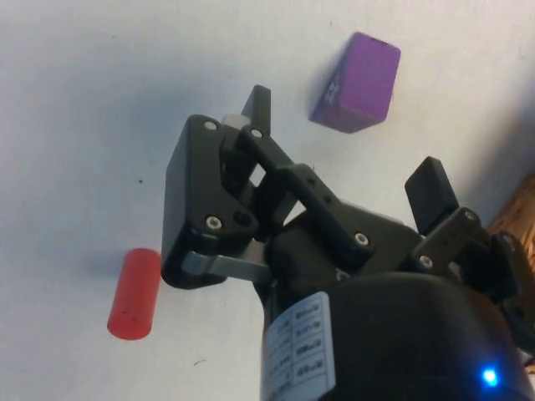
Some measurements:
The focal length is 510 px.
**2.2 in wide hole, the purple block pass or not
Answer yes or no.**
Yes

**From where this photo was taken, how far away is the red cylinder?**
13.1 in or so.

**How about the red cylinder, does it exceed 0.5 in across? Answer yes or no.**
Yes

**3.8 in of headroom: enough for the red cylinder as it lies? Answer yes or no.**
Yes

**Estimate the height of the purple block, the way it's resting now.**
Its top is 1.2 in up.

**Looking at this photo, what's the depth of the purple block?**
Estimated at 10.5 in.

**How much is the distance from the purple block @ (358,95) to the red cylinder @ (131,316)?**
I'd say 7.8 in.

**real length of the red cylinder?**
2.6 in.

